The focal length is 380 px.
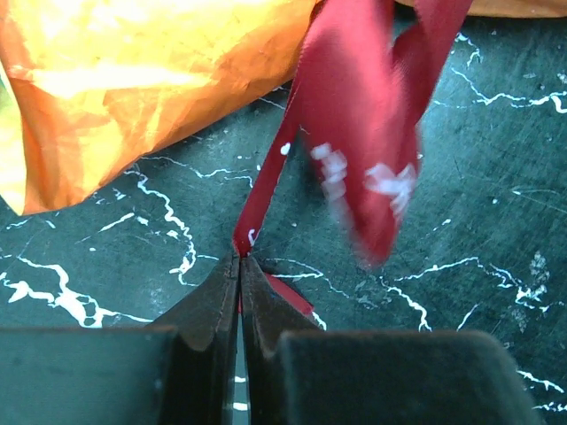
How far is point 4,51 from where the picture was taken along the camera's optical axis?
108 mm

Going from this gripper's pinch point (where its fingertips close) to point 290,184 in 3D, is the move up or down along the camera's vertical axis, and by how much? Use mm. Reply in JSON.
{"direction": "up", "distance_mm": 31}

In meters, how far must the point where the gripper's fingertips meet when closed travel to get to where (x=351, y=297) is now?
0.061

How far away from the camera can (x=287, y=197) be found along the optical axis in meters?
0.167

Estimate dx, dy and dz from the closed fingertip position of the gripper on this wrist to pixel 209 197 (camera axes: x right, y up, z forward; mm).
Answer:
(-15, 26, 17)

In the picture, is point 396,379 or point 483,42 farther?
point 483,42

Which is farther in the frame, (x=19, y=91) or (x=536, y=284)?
(x=536, y=284)

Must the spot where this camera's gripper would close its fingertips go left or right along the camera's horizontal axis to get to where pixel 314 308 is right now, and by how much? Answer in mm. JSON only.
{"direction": "right", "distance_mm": 32}

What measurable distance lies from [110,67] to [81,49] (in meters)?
0.010

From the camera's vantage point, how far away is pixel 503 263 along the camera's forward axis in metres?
0.178

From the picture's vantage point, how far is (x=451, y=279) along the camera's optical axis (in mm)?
179

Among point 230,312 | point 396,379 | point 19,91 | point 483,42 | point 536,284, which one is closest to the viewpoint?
point 396,379

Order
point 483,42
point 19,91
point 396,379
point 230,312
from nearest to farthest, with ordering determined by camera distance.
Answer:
point 396,379 → point 230,312 → point 19,91 → point 483,42

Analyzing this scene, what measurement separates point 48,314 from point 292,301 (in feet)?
0.389

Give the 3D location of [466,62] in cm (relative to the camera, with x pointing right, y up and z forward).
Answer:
(7.2, 5.9, 15.8)

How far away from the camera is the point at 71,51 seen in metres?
0.111

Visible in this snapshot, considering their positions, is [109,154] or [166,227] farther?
[166,227]

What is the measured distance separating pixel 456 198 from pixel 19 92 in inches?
6.69

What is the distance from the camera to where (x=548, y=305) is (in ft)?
0.603

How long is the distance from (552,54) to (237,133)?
127 mm

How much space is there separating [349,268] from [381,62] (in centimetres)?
9.1

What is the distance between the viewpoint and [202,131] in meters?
0.159

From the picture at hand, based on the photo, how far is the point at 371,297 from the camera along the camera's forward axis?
179mm

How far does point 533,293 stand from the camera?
0.182 metres

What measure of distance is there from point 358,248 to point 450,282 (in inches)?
1.77

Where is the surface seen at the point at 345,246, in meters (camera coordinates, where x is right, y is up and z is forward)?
(0.027, -0.015, 0.173)

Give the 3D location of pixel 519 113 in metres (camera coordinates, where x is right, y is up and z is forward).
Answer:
(0.095, 0.040, 0.164)
